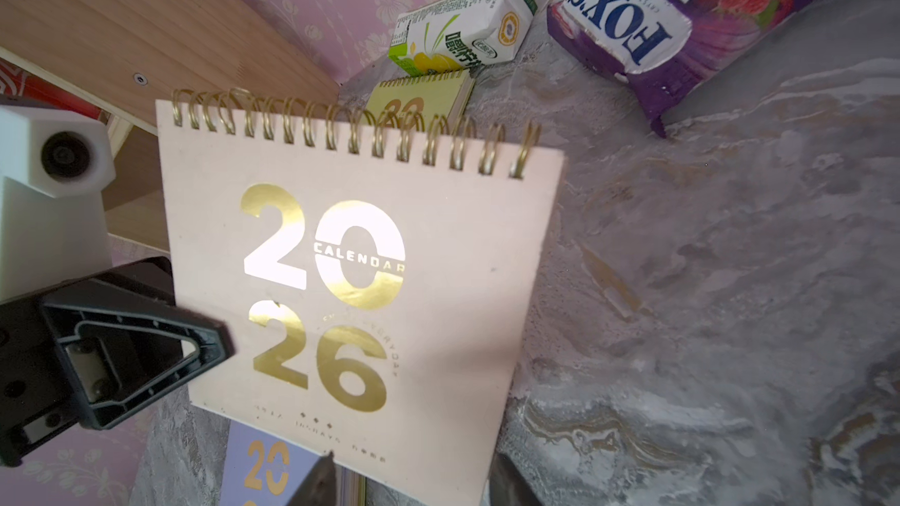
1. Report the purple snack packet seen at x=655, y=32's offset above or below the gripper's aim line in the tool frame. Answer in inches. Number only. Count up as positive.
5
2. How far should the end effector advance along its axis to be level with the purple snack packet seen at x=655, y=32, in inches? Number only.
7
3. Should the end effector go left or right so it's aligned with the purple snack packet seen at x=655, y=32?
right
